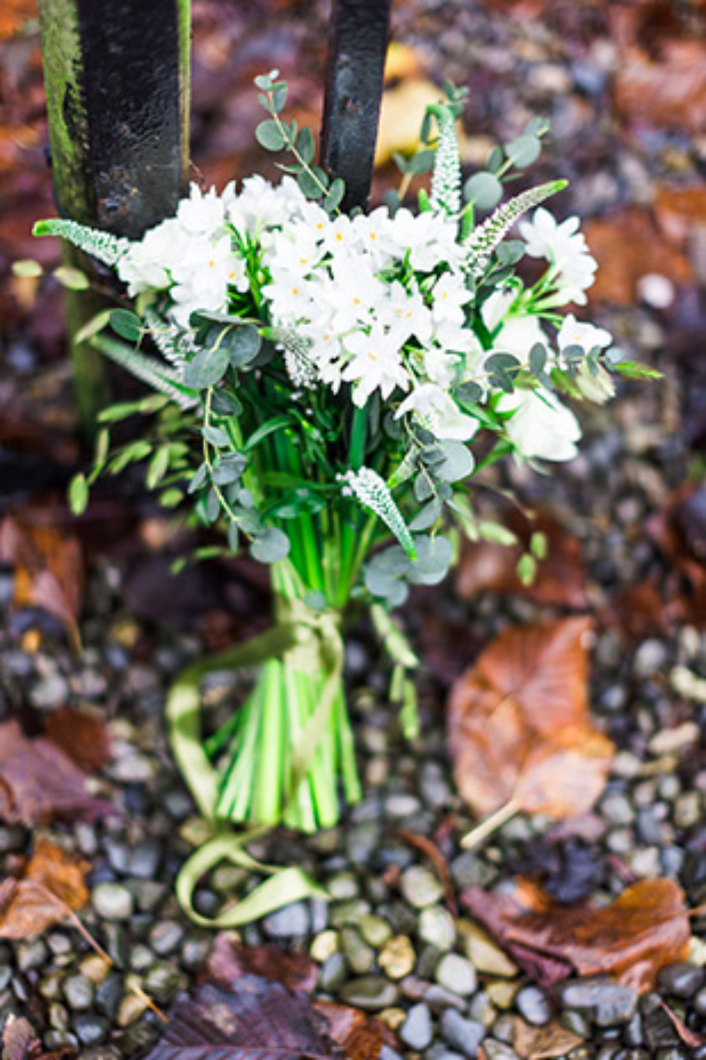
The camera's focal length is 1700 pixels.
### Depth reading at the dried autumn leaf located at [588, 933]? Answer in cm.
88.7 cm

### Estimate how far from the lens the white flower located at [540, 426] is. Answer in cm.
80.5 cm

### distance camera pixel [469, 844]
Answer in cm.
93.8 cm

